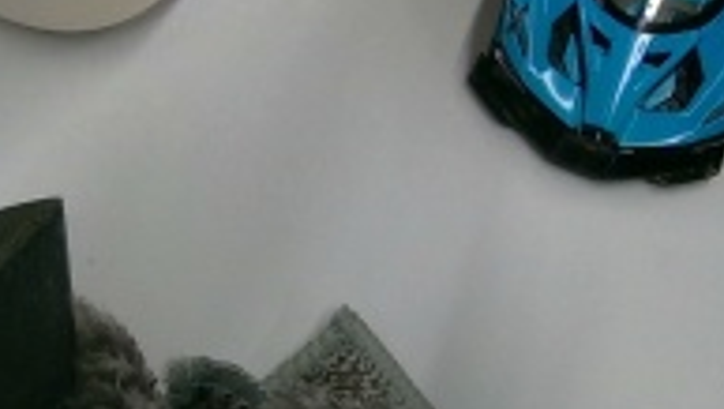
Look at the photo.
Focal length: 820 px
### how far the spot at pixel 557,294 from the spot at pixel 181,343
(Unit: meters) Answer in a sentence.
Going straight from the spot at pixel 557,294 to the spot at pixel 181,343 covers 0.087 m.

### Depth estimate for the spot at pixel 181,343, please. (Unit: meters) Answer in a sentence.
The camera is separated from the spot at pixel 181,343 by 0.179 m.

### Let me know the depth of the spot at pixel 478,283. (Unit: meters) Answer in a sentence.
Relative to the camera, the spot at pixel 478,283 sits at a depth of 0.193 m.

### what is distance of the spot at pixel 538,392 to the camera
(Unit: meters) Answer in a sentence.
By my estimate, the spot at pixel 538,392 is 0.183 m from the camera.

